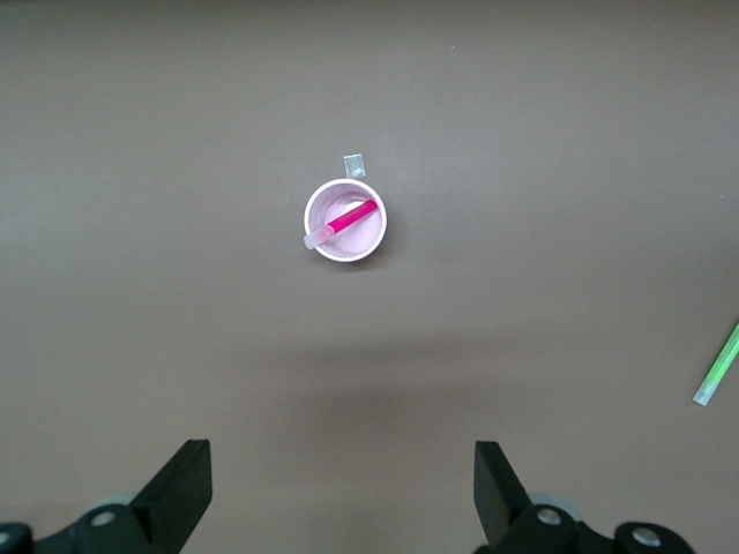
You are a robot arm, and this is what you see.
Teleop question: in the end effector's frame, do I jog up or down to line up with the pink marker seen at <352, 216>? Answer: Up
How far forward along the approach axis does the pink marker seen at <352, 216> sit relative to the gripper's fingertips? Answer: 0.370m
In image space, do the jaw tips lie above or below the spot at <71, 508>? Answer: Above
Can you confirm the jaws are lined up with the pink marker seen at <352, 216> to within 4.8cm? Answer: No
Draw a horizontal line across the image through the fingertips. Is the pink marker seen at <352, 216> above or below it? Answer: Above
